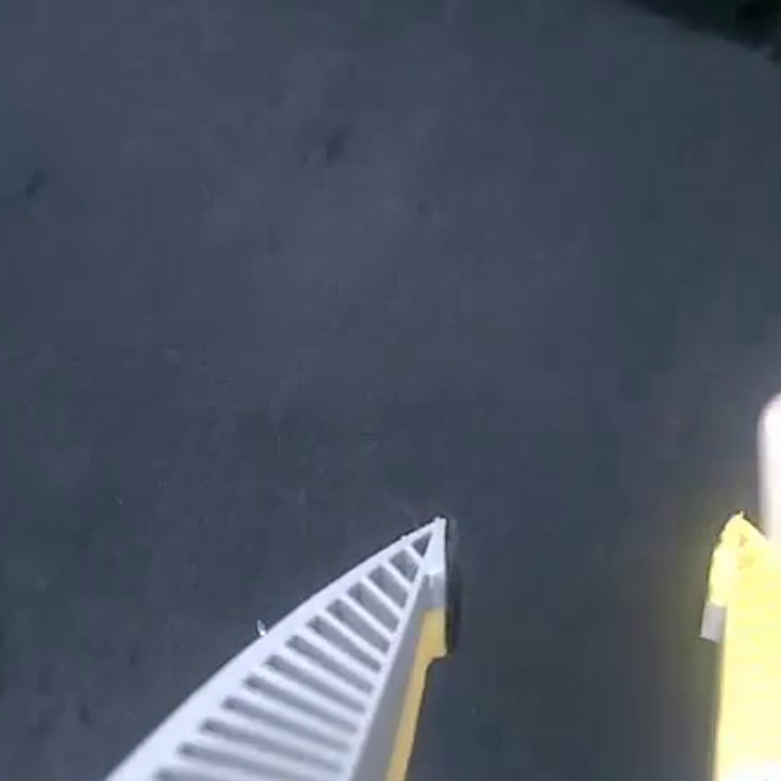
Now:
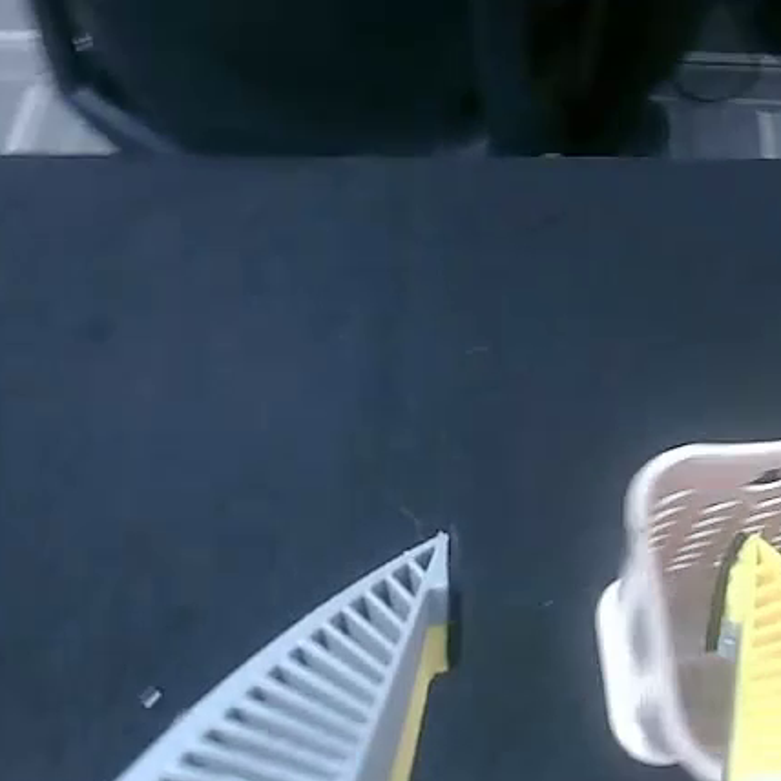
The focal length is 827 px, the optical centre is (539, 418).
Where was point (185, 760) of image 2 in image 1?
on the gripper
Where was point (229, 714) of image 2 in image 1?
on the gripper
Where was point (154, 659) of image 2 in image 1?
[272, 585]
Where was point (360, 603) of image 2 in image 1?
on the gripper
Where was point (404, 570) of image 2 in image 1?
on the gripper
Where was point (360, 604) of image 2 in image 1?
on the gripper
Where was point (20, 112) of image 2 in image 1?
out of view
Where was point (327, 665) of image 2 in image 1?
on the gripper
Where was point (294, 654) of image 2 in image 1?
on the gripper
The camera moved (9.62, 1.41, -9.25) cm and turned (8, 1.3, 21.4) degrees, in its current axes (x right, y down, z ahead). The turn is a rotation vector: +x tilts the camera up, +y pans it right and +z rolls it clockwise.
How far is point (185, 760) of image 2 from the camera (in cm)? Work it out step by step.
In image 1: it moves with the camera, so can't triangulate
Depth by eye ≈ 8.3 cm
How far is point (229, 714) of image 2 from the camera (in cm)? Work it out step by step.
In image 1: it moves with the camera, so can't triangulate
Depth by eye ≈ 8.9 cm
